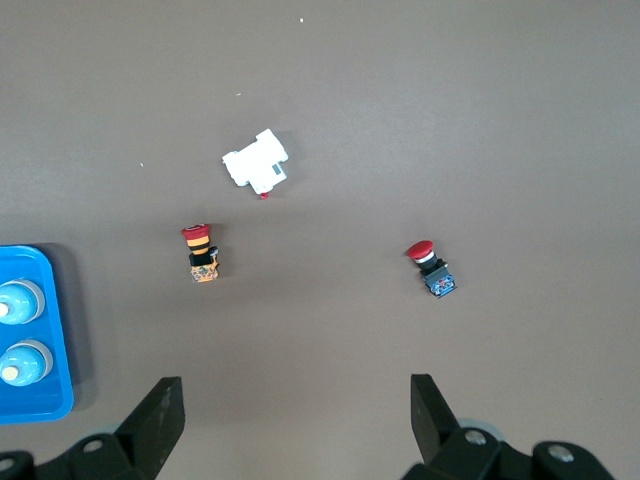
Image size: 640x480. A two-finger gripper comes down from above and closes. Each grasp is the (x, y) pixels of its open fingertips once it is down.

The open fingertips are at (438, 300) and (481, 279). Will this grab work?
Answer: No

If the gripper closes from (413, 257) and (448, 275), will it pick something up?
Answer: No

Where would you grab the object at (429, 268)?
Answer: [[413, 277], [448, 256]]

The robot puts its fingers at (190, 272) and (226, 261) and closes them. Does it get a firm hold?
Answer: Yes

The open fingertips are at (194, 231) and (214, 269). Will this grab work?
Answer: No

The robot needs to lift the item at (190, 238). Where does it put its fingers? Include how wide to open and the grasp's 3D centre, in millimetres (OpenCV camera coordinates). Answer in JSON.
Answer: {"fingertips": [[185, 254], [225, 248]], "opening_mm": 58, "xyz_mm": [-166, 15, 552]}

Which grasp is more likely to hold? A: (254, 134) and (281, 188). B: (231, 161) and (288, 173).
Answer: A

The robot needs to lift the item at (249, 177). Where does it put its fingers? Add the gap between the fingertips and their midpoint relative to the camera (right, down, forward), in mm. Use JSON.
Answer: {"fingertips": [[241, 144], [277, 190]], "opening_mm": 79, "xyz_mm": [-86, -102, 533]}

